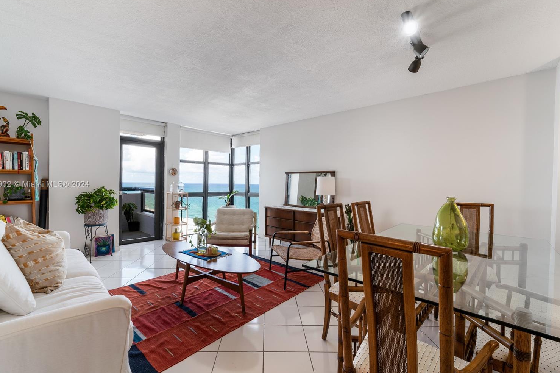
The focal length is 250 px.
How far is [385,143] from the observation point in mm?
3997

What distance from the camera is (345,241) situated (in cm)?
113

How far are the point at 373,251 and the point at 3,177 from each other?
502cm

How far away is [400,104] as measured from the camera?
3.85 m

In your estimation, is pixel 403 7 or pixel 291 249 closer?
pixel 403 7

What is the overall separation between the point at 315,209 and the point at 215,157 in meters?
3.25

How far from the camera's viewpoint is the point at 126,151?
500 cm

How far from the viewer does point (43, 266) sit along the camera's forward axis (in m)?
1.75

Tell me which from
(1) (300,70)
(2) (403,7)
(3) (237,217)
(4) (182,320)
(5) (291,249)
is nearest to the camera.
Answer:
(2) (403,7)

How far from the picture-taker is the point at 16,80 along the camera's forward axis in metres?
3.08

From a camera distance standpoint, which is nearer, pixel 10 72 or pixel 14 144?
pixel 10 72

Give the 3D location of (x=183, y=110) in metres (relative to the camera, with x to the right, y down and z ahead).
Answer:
(-1.71, -1.34, 4.36)

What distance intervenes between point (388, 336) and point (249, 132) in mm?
5793

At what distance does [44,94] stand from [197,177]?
3227 millimetres

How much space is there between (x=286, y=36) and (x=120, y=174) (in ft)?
14.3

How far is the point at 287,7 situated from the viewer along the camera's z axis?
178 centimetres

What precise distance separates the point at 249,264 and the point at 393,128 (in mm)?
2962

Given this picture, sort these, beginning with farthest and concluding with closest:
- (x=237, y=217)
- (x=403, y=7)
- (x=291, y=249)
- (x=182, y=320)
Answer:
(x=237, y=217), (x=291, y=249), (x=182, y=320), (x=403, y=7)

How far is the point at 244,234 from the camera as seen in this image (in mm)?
4162

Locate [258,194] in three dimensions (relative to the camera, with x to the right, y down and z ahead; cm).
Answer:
(-56, 19, 632)

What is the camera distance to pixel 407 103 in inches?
149

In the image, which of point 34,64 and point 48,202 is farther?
point 48,202

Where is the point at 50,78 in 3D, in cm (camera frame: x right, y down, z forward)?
(-288, -135, 305)
